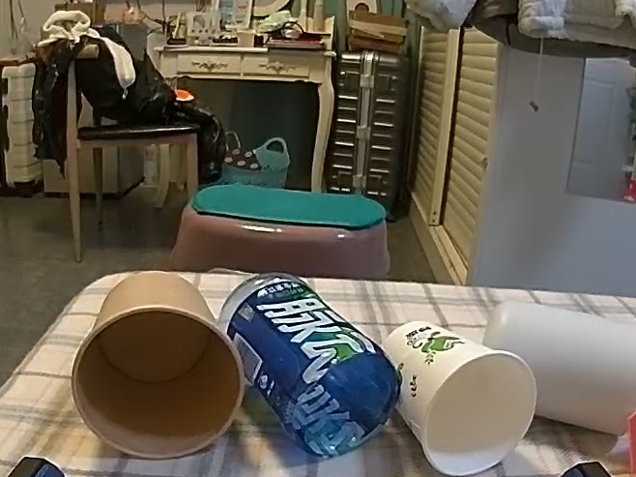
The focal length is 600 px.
- If the image were rotated by four quarter turns, would the tan cup near (157, 373) sit on the left or right?
a. right b. left
- b. left
- If the tan cup near (157, 373) and the plain white cup near (468, 400) swapped places, which way would the tan cup near (157, 373) have to move across the image, left or right?
a. right b. left
- a. right
- Stitching this image onto the left end of a panorama, would the plain white cup near (468, 400) sit nearer the stitch line than the far edge?
a. no b. yes
- b. yes
